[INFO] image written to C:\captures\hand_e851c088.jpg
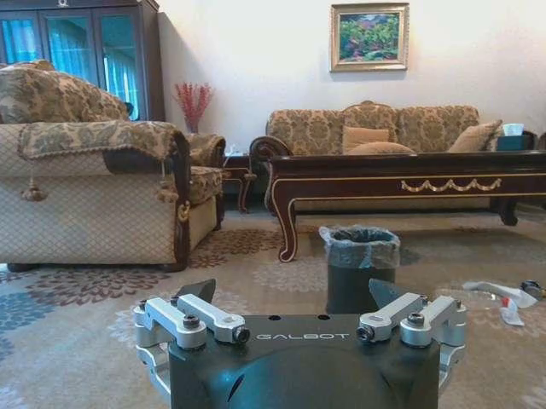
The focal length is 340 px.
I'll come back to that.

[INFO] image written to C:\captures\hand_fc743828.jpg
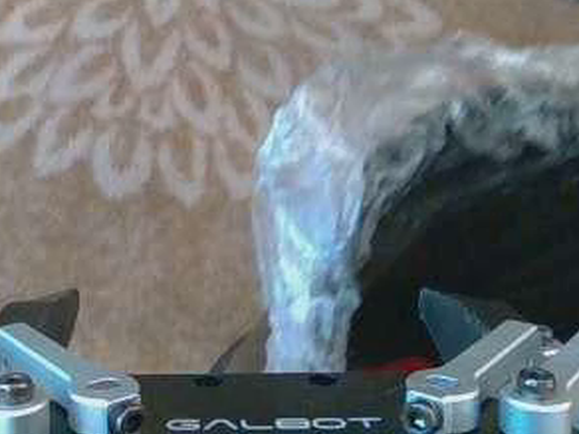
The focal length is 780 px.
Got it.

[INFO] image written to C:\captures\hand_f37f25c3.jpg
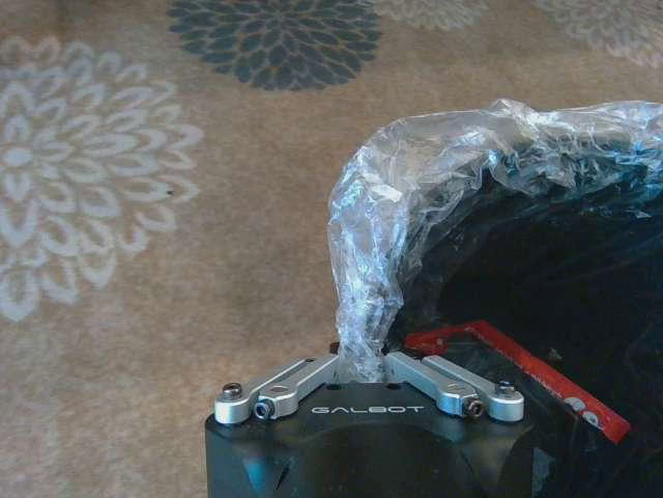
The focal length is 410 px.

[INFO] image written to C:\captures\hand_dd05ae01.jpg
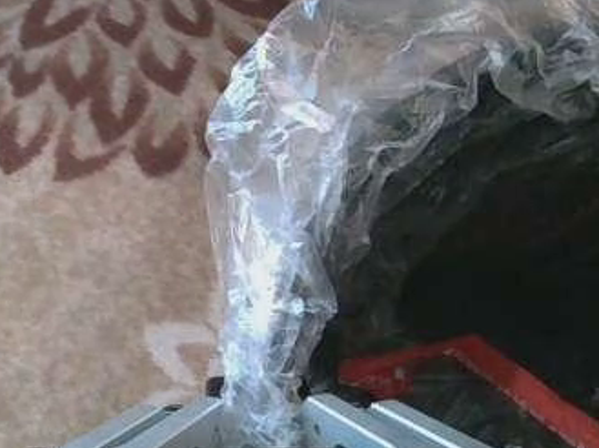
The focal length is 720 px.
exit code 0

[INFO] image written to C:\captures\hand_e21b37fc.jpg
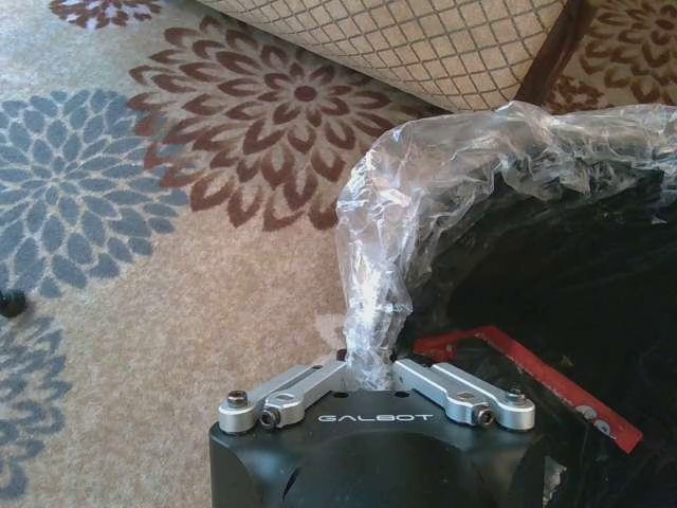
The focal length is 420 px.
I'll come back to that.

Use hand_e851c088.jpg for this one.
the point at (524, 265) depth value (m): 1.53
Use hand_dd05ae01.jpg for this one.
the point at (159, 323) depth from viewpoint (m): 0.51
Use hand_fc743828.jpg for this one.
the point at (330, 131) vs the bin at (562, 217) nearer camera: point at (330, 131)
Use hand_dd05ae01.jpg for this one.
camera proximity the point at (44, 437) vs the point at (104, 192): point at (44, 437)
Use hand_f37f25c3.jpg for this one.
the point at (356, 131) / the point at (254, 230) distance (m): 0.24
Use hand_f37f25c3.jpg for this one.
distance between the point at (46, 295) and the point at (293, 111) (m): 0.42
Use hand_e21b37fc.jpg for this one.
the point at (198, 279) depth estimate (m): 0.53
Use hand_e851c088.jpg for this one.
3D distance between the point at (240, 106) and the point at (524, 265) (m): 2.93
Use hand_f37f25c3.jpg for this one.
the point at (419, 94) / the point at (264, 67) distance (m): 0.27
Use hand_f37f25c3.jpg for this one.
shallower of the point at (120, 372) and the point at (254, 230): point at (120, 372)
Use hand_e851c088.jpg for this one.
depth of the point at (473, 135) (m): 2.91
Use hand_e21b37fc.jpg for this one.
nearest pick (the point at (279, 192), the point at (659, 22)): point at (279, 192)
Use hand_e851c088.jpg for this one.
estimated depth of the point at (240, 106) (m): 3.63
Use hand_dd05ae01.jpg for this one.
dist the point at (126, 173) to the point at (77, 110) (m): 0.08
